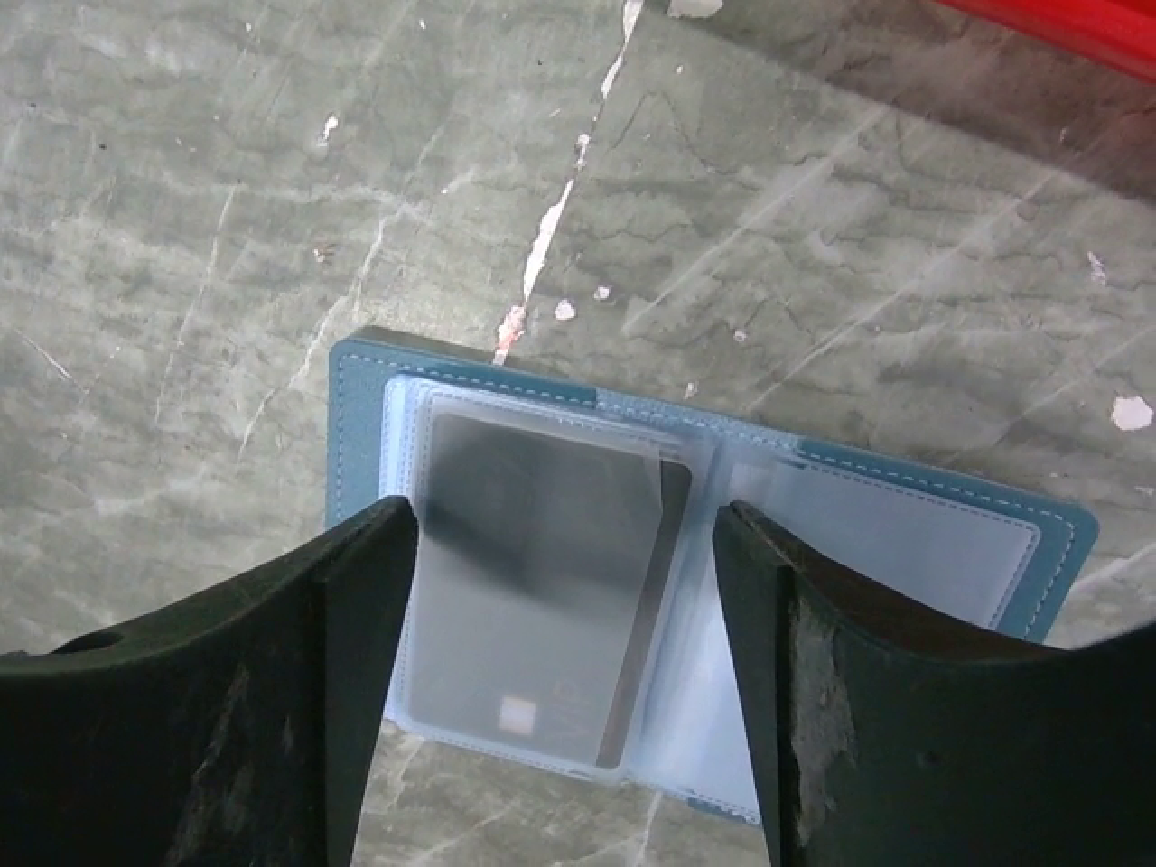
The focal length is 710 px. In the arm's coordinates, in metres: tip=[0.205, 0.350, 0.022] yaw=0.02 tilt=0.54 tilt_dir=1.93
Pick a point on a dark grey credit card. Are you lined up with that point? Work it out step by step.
Dark grey credit card: pixel (548, 531)
Spot straight below the gripper: (584, 492)
Gap right in the picture ≈ -0.008 m
Gap up in the picture ≈ -0.011 m
Picture right, in the arm's axes = (cos(yaw), sin(yaw)) = (cos(0.02), sin(0.02)) = (1.000, 0.020)
Picture up, in the arm's axes = (-sin(yaw), cos(yaw)) = (-0.020, 1.000)
Move = gap right × picture right + gap up × picture up = -0.008 × (1.000, 0.020) + (-0.011) × (-0.020, 1.000) = (-0.008, -0.011) m
New position = tip + move = (0.205, 0.350) + (-0.008, -0.011) = (0.197, 0.339) m
Length of the move = √((-0.008)² + (-0.011)²) = 0.014 m
Lined up (within 0.02 m)? 0.014 < 0.02, so yes
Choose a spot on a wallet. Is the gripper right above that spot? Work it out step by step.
Wallet: pixel (564, 649)
Spot straight below the gripper: (584, 492)
Gap right in the picture ≈ -0.005 m
Gap up in the picture ≈ -0.043 m
Picture right, in the arm's axes = (cos(yaw), sin(yaw)) = (cos(0.02), sin(0.02)) = (1.000, 0.020)
Picture up, in the arm's axes = (-sin(yaw), cos(yaw)) = (-0.020, 1.000)
Move = gap right × picture right + gap up × picture up = -0.005 × (1.000, 0.020) + (-0.043) × (-0.020, 1.000) = (-0.004, -0.043) m
New position = tip + move = (0.205, 0.350) + (-0.004, -0.043) = (0.201, 0.307) m
Length of the move = √((-0.004)² + (-0.043)²) = 0.043 m
Lined up (within 0.02 m)? 0.043 ≥ 0.02, so no
